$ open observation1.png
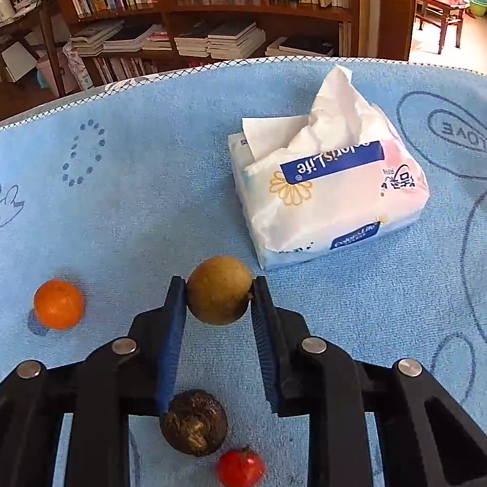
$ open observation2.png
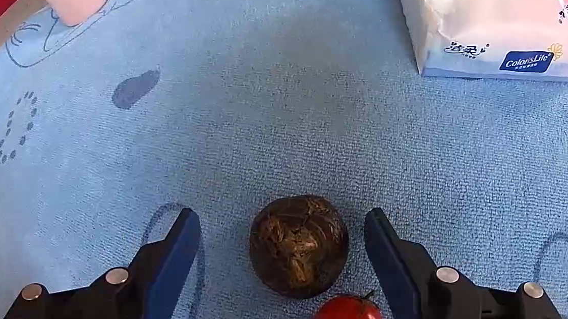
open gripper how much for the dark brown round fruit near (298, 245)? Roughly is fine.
4 centimetres
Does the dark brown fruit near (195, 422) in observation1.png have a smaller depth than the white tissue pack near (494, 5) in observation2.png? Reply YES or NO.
NO
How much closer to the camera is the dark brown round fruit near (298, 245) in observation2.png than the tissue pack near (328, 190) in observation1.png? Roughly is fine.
7 centimetres
